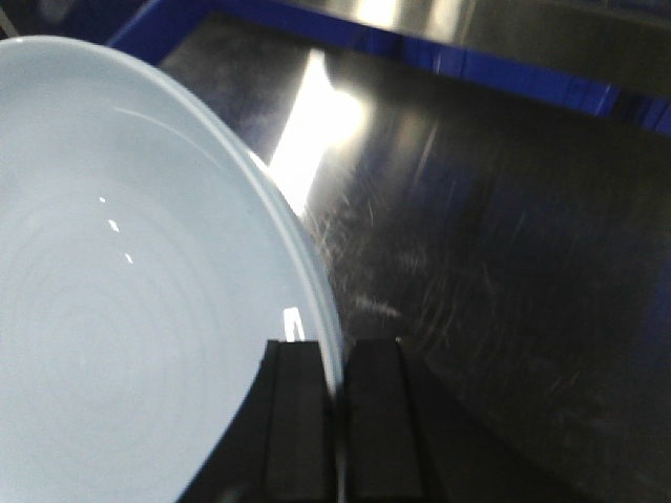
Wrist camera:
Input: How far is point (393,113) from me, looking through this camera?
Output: 47.9 centimetres
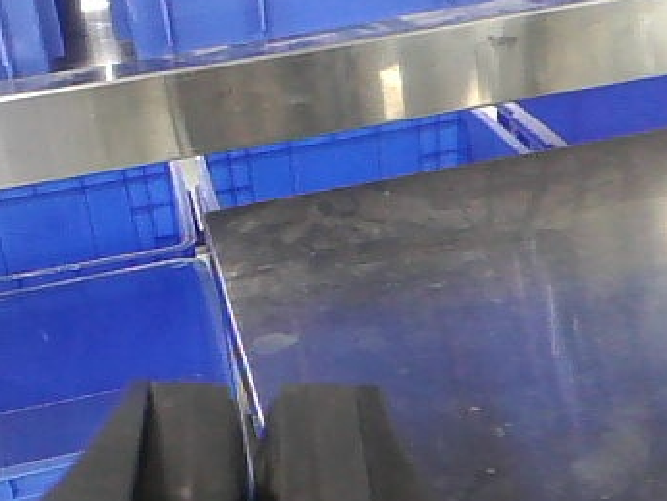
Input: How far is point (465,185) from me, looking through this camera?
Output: 64.6 centimetres
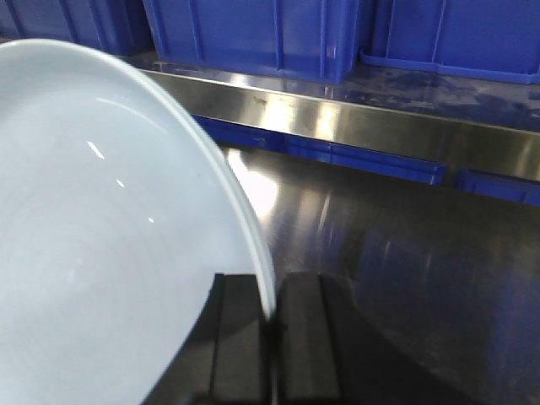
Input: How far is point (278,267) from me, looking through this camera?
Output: 44.9 centimetres
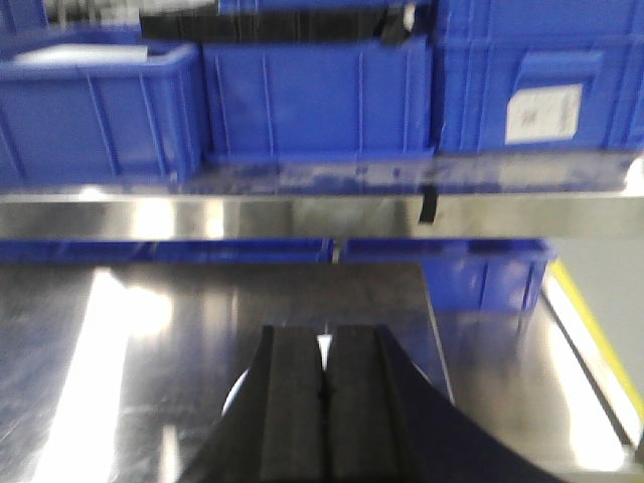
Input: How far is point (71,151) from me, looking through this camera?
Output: 68.1 centimetres
